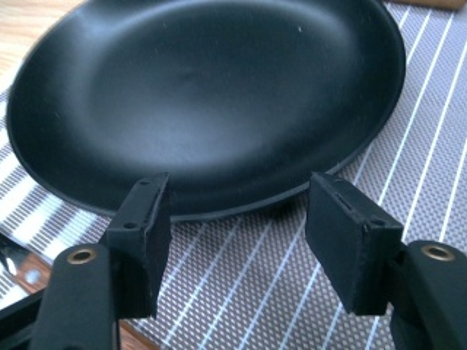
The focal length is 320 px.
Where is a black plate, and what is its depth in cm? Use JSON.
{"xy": [232, 94], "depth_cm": 18.8}
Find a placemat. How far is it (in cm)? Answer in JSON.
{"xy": [248, 298], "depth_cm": 13.0}
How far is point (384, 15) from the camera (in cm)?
17.3
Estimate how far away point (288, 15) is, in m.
0.213
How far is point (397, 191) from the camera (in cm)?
14.7
